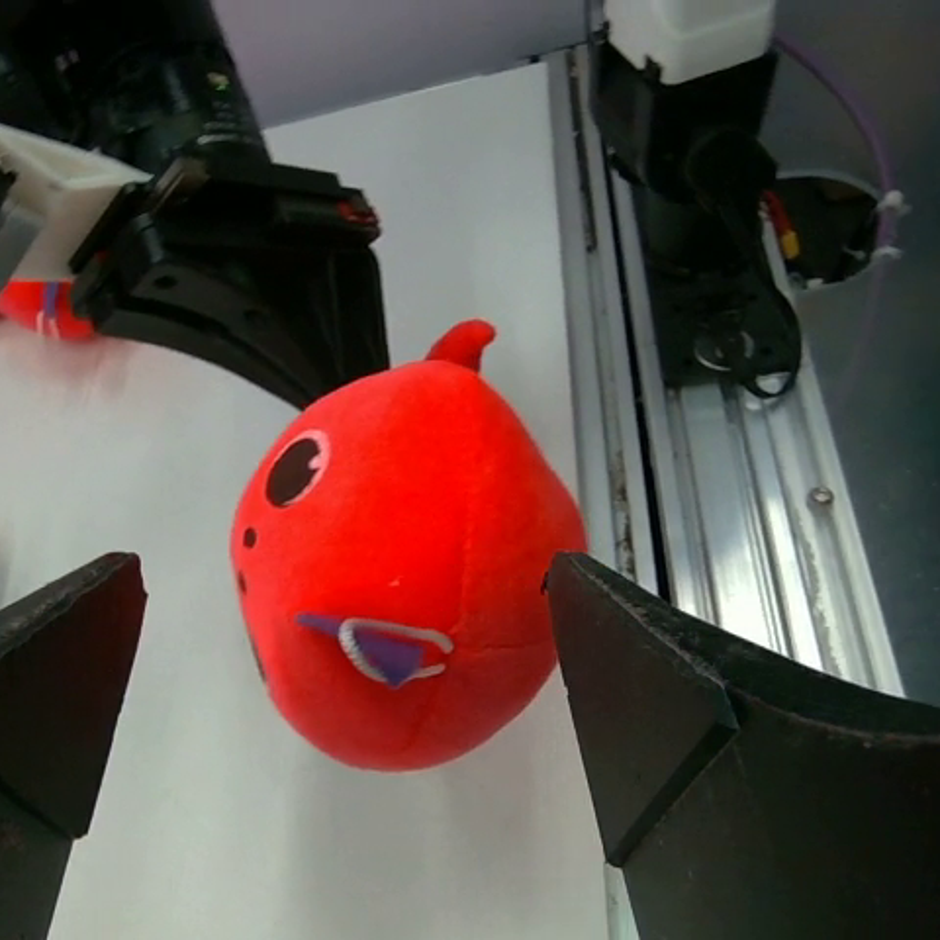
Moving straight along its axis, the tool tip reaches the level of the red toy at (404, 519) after 2.7 centimetres.
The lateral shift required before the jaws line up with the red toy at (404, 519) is 1.3 centimetres right.
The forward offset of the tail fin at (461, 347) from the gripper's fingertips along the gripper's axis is 15.2 centimetres.
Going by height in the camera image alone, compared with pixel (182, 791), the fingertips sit higher.
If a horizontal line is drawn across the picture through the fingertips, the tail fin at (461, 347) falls above it.
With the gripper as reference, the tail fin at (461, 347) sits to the right.
